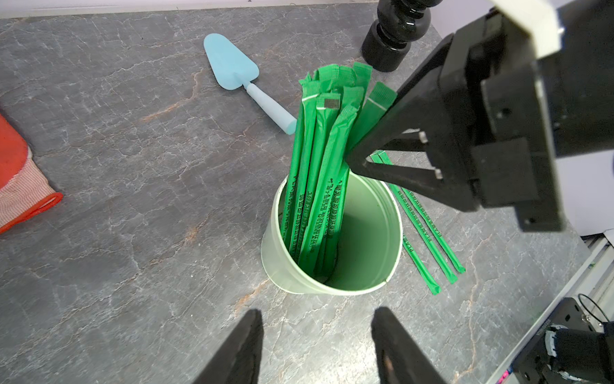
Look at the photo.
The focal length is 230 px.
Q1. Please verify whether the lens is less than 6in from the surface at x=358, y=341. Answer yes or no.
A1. no

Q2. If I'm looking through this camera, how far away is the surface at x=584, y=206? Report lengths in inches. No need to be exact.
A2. 19in

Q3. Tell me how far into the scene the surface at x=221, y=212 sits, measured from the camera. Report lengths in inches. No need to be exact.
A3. 12in

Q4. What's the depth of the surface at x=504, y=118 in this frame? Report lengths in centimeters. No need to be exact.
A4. 8cm

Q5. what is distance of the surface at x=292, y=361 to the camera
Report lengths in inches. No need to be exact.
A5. 11in

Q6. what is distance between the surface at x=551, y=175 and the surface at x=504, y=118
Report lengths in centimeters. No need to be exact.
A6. 3cm

